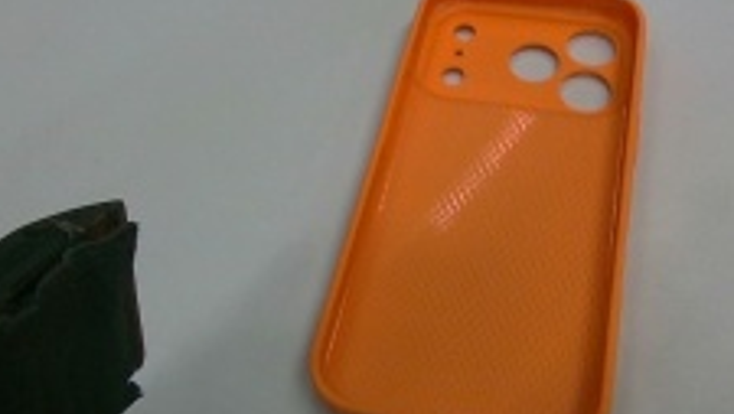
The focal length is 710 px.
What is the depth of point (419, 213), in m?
0.208
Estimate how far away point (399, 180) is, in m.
0.214
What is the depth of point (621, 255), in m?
0.190
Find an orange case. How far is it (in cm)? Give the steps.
Position in the image: (464, 337)
Edges: (365, 191), (625, 234)
Apparent size = √((625 - 365)² + (234 - 191)²) = 264 px
Physical size ≈ 7.5 cm
Distance from the camera = focal length × physical size / apparent size = 710 × 7.5 / 264 = 20.2 cm
